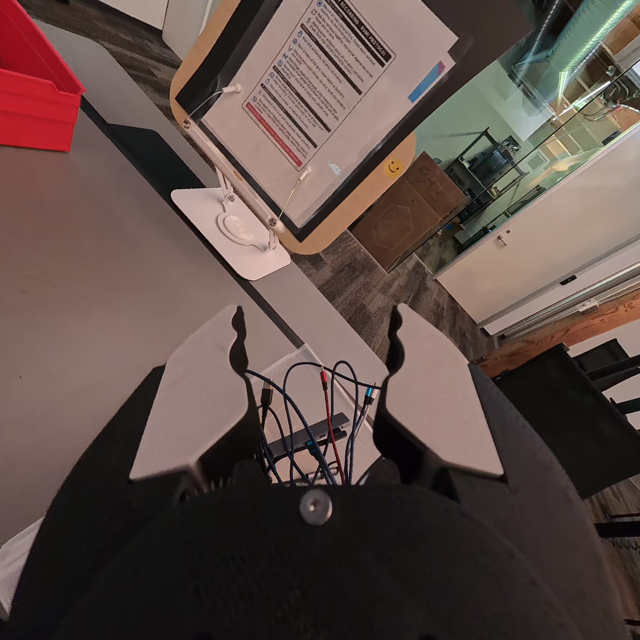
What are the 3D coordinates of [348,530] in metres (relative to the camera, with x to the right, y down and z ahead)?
(0.005, 0.037, 0.047)

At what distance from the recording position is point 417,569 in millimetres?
43

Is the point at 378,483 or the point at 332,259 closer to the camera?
the point at 378,483

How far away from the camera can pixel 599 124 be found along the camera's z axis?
3368mm

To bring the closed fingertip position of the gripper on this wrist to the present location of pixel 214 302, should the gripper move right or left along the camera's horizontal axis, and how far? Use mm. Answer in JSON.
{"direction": "left", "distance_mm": 168}

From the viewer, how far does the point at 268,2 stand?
1.157ft

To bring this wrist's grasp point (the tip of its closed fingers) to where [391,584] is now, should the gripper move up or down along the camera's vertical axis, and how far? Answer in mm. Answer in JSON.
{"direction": "down", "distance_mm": 47}

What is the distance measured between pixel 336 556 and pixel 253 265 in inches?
20.53

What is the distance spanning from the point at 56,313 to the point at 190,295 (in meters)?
0.150

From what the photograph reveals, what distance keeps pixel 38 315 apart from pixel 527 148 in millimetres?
6703

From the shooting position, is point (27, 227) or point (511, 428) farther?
point (27, 227)

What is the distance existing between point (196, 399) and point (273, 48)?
1.591 feet

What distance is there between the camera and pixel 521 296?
3529 millimetres

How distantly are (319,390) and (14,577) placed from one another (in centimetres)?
32.3

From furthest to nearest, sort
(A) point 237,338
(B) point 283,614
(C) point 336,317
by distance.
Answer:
(C) point 336,317 → (A) point 237,338 → (B) point 283,614

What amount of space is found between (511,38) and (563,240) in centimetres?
377.2

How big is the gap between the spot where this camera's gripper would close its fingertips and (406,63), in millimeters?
378

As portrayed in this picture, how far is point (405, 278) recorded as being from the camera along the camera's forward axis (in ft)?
10.271

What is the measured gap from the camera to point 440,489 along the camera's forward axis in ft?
0.203

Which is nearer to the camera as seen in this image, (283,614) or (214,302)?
(283,614)

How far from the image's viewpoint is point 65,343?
0.286 meters

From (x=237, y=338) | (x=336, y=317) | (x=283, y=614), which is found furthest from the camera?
(x=336, y=317)

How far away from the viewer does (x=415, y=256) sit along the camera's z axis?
385.9 cm

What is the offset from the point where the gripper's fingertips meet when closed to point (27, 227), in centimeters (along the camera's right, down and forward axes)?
(-35.0, -10.5, 17.7)

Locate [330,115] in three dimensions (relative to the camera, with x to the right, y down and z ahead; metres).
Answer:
(0.014, -0.278, 0.366)

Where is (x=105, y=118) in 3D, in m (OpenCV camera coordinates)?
(-0.398, -0.373, 0.497)

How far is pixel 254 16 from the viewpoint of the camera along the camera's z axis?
361 millimetres
